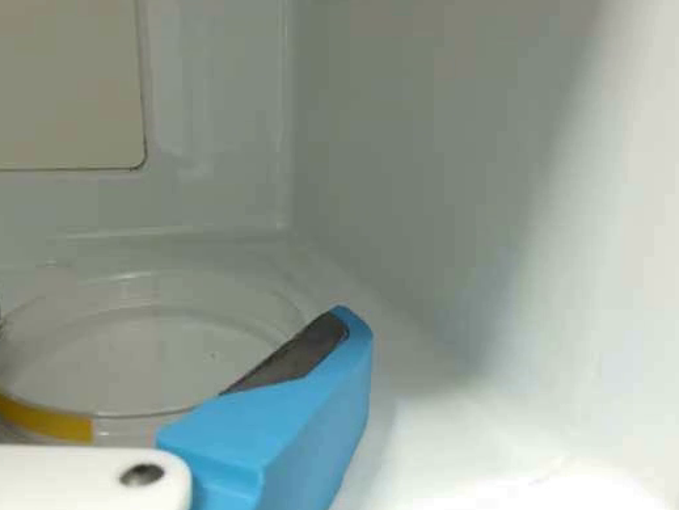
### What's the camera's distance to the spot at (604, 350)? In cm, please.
15.0 cm

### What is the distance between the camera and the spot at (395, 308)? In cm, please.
24.9 cm

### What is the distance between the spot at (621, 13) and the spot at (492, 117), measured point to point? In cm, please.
5.0 cm

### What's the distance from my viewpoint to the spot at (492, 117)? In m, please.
0.183 m

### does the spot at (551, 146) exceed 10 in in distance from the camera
no

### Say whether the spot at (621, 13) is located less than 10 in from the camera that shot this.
yes

